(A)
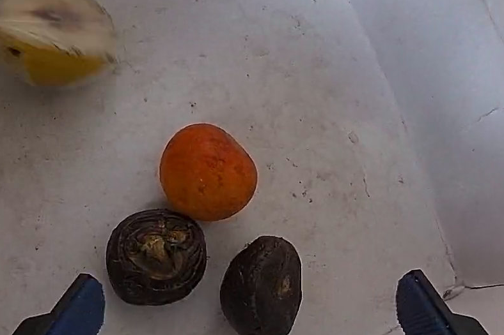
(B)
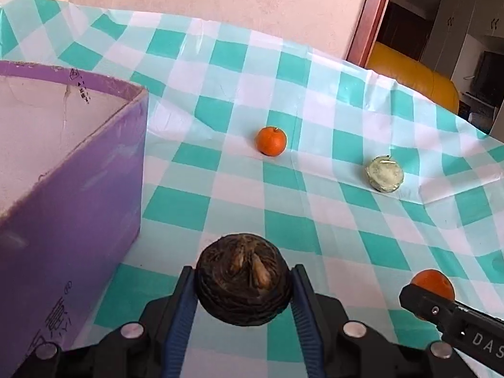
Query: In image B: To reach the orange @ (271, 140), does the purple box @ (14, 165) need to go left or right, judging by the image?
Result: right
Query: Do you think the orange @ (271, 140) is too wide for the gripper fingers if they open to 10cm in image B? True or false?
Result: false
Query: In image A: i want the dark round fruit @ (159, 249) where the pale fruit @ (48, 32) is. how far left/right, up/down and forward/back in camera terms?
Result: 4.3cm left, 8.0cm up and 0.9cm back
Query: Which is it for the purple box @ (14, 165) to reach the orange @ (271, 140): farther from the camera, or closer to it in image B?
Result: farther
